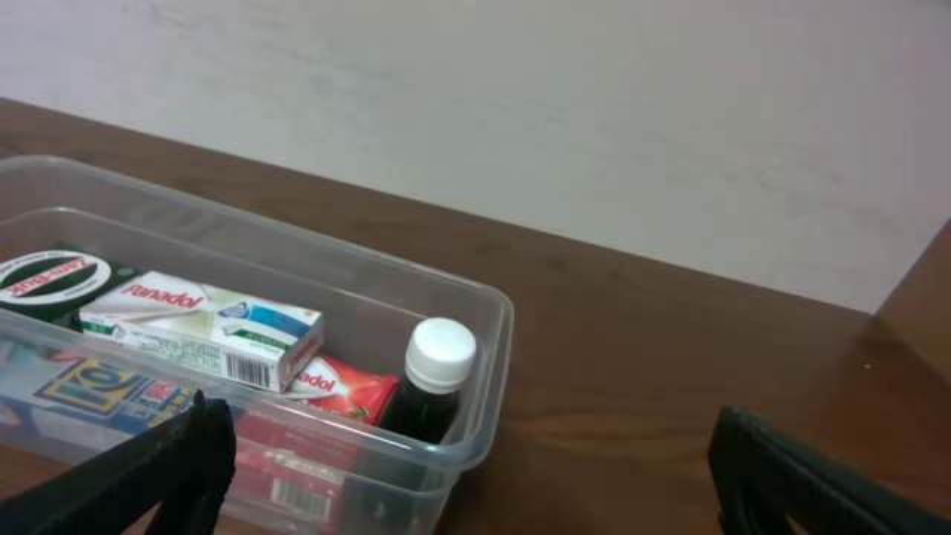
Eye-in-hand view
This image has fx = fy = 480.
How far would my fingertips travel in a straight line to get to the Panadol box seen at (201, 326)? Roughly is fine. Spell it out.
Twenty-two centimetres

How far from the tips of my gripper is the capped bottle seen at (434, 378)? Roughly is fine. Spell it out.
Thirteen centimetres

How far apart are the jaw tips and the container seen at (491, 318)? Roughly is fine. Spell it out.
Nineteen centimetres

